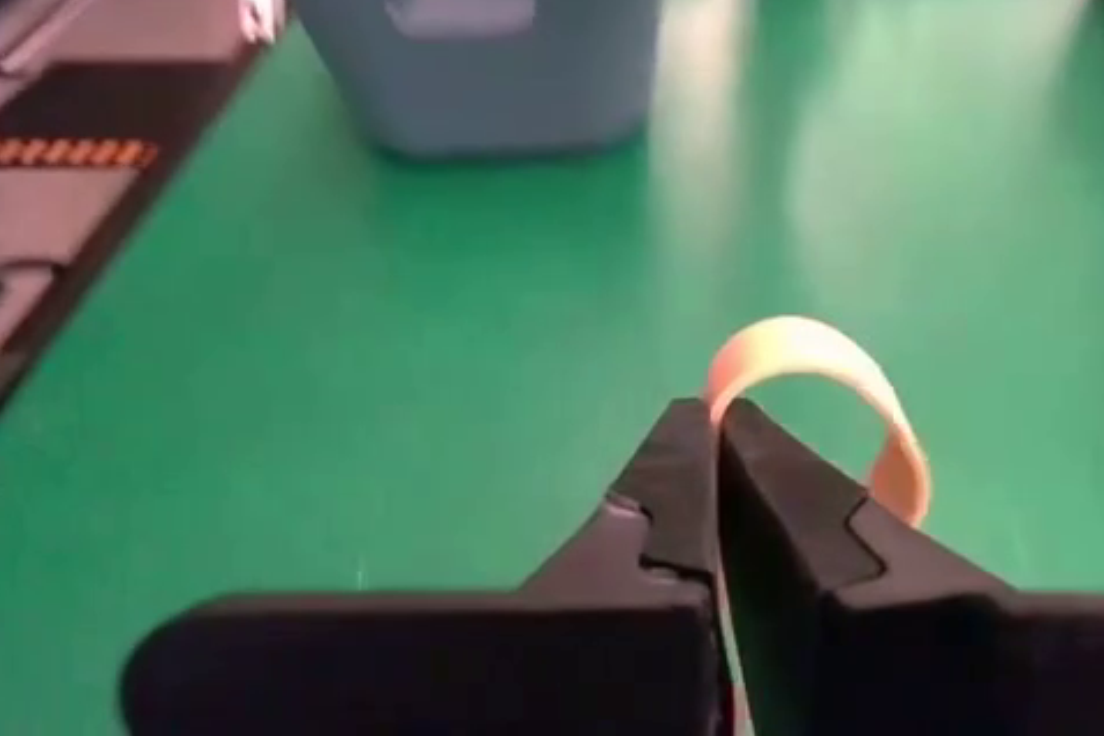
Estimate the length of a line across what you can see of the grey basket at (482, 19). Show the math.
Physical span ≈ 15.5 cm
Opposite edges: (315, 46), (657, 26)
Span in pixels = √((657 - 315)² + (46 - 26)²) = 343 px
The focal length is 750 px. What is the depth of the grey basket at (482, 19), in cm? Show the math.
Depth = focal length · physical span / span in pixels = 750 · 15.5 / 343 = 33.9 cm
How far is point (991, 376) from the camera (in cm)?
28.8
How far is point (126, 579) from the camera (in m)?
0.244
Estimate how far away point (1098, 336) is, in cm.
29.9
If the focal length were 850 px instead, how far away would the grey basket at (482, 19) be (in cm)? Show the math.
Depth = focal length · physical span / span in pixels = 850 · 15.5 / 343 = 38.4 cm
